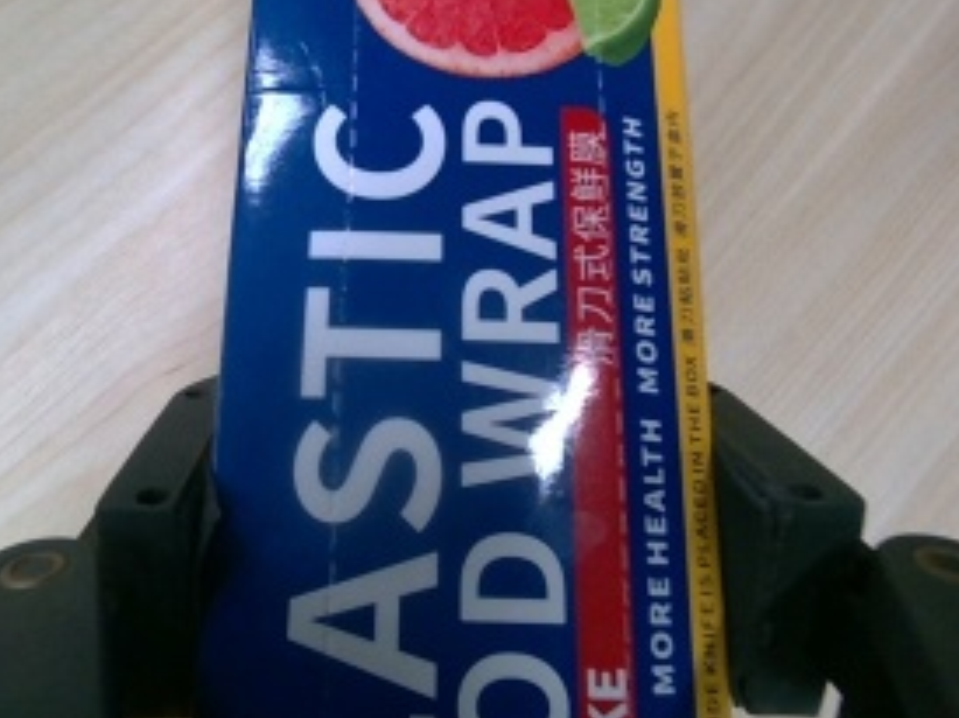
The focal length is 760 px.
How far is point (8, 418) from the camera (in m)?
0.156
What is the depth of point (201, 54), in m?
0.162
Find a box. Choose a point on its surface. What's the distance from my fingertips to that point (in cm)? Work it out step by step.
Where the fingertips would meet: at (436, 429), depth ≈ 11.4 cm
Box: at (467, 649), depth ≈ 8.1 cm
Forward = object depth − fingertip depth = 8.1 − 11.4 = -3.3 cm
Right of the fingertips ≈ 0.1 cm
Down from the fingertips ≈ 2.2 cm
Distance = √(forward² + right² + down²) = √((-3.3)² + 0.1² + 2.2²) = 4.0 cm
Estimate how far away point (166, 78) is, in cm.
16.1
